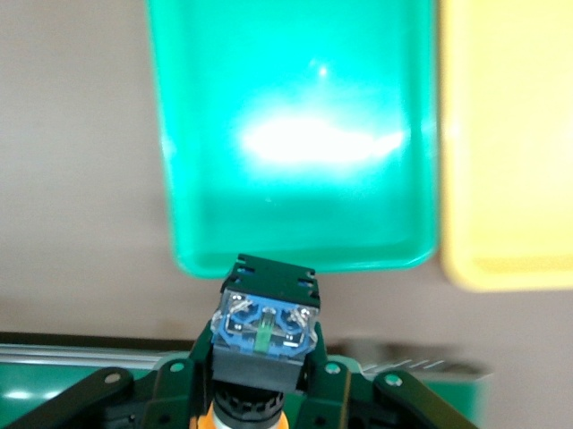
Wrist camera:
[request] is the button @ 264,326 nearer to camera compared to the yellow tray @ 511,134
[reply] yep
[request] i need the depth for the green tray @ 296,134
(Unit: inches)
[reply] I'd say 13.5 inches.
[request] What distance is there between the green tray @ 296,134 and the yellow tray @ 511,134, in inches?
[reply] I'd say 8.1 inches.
